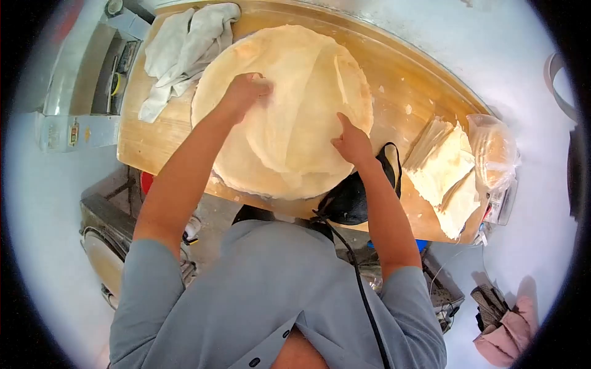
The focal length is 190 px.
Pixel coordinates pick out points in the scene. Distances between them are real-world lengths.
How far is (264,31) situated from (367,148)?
1.394 ft

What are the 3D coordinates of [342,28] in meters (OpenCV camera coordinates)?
(0.168, -0.512, 0.504)

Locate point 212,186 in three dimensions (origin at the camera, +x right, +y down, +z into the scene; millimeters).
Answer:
(-284, 41, 617)

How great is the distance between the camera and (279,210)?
645 mm

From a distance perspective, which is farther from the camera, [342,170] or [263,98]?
[342,170]

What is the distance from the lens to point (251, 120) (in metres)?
0.380

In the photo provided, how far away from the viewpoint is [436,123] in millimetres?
550

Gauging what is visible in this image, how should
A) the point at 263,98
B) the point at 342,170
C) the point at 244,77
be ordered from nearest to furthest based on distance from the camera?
the point at 244,77, the point at 263,98, the point at 342,170

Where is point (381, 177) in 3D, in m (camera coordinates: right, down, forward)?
(0.185, 0.007, 0.374)

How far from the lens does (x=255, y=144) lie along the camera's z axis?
393 millimetres

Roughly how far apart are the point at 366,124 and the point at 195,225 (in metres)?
1.341

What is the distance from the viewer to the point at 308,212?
628mm

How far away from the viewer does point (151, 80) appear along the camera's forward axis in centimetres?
51.5

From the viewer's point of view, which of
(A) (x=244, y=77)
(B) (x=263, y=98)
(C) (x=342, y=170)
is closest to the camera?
(A) (x=244, y=77)

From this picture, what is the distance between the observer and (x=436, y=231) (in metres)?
0.684

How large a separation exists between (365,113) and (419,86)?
339 mm

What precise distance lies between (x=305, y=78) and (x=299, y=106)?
8.2 cm

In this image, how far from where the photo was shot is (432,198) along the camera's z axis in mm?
544

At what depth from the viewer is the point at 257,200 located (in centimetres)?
63.0

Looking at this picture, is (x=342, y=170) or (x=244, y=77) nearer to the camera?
(x=244, y=77)

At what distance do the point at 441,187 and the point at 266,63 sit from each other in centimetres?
68.8

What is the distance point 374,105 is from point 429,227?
592 millimetres
